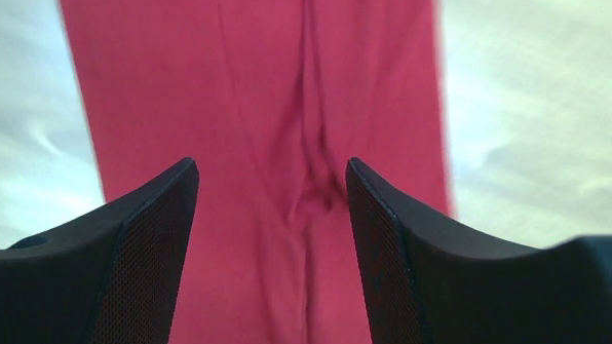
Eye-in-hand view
Left or right of the gripper: the maroon cloth seen at 247,5? Tell me briefly. Looks like left.
How much does the wrist need to advance for the fingertips to be even with the maroon cloth seen at 247,5? Tell me briefly. 0.135 metres along the approach axis.
